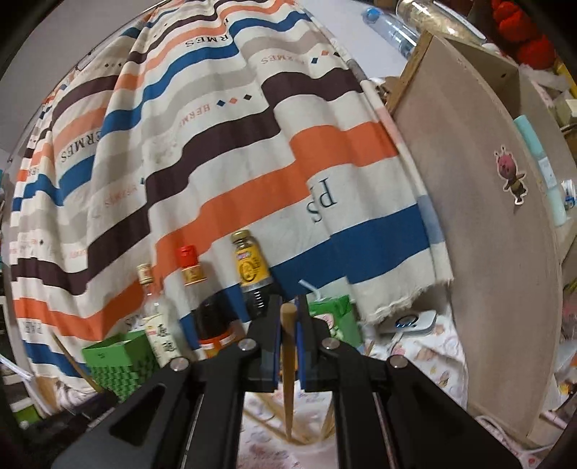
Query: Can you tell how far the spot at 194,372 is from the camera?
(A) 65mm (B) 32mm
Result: A
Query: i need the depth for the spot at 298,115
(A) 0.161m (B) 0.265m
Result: B
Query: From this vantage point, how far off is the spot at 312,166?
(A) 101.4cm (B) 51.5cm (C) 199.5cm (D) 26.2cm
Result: D
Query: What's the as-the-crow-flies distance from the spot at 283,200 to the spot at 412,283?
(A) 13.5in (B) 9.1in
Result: B
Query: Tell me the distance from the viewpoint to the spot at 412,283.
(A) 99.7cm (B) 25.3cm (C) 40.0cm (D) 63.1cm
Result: B
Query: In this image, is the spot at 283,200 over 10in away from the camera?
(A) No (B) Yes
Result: B
